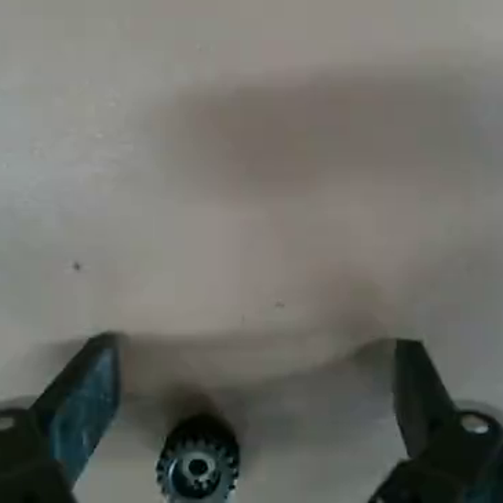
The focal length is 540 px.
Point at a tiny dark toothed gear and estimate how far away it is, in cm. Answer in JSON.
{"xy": [199, 462], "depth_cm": 14.6}
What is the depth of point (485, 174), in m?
0.146
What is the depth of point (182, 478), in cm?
14.4
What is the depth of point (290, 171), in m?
0.146
